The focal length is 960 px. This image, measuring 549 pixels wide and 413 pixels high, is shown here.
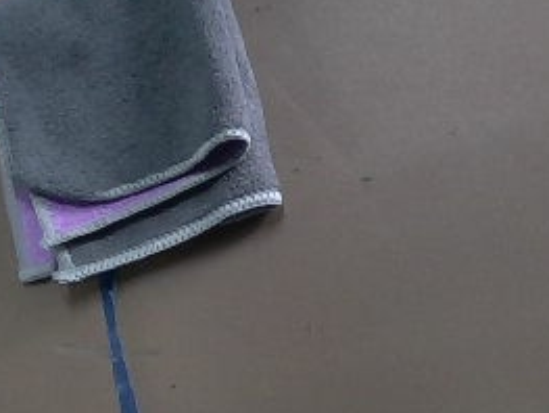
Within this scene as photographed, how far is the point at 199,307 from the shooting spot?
402mm

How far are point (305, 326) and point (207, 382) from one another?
47 mm

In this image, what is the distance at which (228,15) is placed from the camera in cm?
41.6

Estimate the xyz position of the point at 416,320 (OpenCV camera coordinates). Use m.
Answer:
(0.056, 0.045, 0.383)

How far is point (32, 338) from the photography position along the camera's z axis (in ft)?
1.35

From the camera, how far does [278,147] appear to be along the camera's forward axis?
16.23 inches

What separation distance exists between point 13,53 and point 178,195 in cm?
10.1

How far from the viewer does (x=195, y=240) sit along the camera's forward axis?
0.41 metres

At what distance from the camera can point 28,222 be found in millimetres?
421

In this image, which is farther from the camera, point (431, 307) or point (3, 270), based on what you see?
point (3, 270)

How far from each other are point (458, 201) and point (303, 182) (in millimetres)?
64

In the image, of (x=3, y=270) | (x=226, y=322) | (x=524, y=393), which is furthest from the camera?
(x=3, y=270)

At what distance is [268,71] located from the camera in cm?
42.1

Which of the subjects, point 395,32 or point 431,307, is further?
point 395,32

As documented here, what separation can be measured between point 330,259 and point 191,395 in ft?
0.26

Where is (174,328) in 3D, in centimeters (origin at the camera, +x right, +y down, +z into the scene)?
(-4.2, 5.1, 40.1)

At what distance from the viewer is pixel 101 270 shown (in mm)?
402

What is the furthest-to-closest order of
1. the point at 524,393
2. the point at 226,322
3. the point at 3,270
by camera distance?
1. the point at 3,270
2. the point at 226,322
3. the point at 524,393

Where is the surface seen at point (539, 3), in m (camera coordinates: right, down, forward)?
(0.109, -0.083, 0.406)

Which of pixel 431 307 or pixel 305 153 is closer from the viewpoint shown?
pixel 431 307

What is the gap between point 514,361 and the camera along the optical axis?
37.2 cm

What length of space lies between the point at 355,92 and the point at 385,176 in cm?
3.9

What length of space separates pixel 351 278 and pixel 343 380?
42 millimetres
